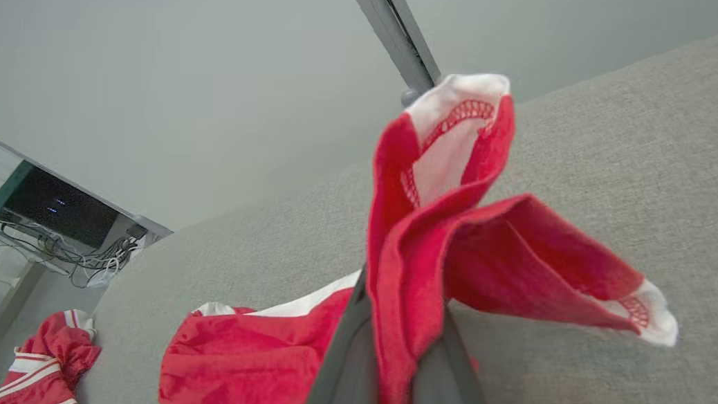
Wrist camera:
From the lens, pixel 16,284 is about 209.1cm away.
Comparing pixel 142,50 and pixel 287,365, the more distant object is pixel 142,50.
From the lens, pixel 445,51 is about 53.5cm away.
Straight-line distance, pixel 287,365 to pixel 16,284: 274.1cm.
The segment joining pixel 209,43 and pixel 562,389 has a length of 66.9cm.
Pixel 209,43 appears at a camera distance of 59.6cm.
